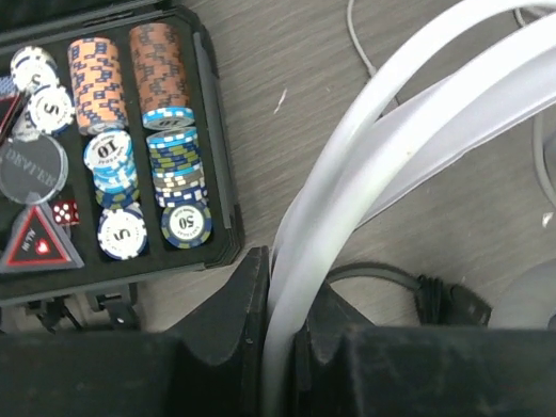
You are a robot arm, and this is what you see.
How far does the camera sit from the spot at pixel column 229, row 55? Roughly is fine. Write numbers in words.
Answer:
Forty-one centimetres.
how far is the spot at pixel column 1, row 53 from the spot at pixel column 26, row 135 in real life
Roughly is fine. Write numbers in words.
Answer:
Eight centimetres.
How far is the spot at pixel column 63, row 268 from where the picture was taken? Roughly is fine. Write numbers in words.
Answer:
Thirty-six centimetres.
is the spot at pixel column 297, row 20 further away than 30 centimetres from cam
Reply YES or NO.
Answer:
YES.
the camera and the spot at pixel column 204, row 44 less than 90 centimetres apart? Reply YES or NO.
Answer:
YES.
